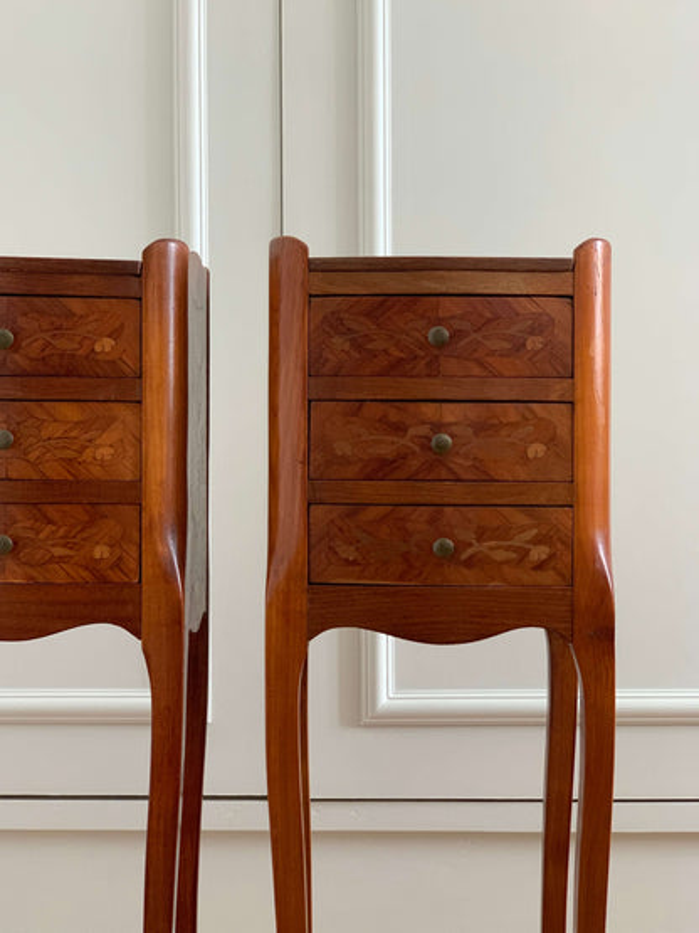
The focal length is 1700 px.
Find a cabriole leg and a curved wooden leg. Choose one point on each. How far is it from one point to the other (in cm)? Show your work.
Cabriole leg: pixel (558, 784), depth ≈ 164.1 cm
Curved wooden leg: pixel (593, 777), depth ≈ 142.9 cm
Difference across the image ≈ 4.5 cm
Depth difference = 164.1 − 142.9 = 21.2 cm
Straight-line distance = √(difference across the image² + depth difference²) = √(4.5² + 21.2²) = 21.7 cm
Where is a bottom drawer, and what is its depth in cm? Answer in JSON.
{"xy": [441, 547], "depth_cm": 143.9}
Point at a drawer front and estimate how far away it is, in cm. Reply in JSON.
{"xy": [442, 439], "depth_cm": 144.2}
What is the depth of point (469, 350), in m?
1.447
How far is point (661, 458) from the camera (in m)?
1.873
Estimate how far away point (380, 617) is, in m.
1.434
